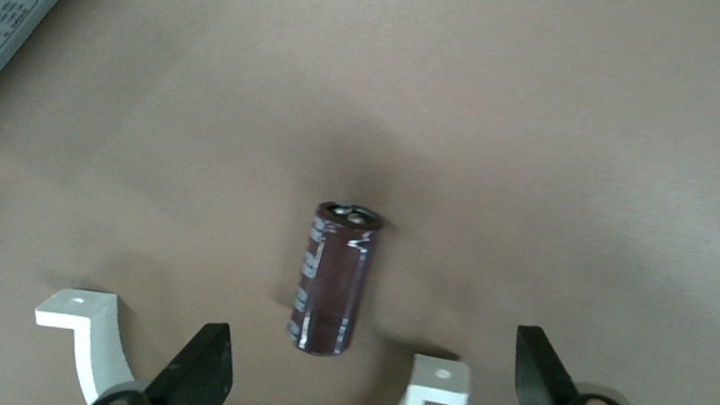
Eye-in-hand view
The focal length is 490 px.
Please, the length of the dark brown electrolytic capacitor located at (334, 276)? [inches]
2.6
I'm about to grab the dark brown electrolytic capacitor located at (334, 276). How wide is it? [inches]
1.1
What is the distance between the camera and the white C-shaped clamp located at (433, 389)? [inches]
8.3
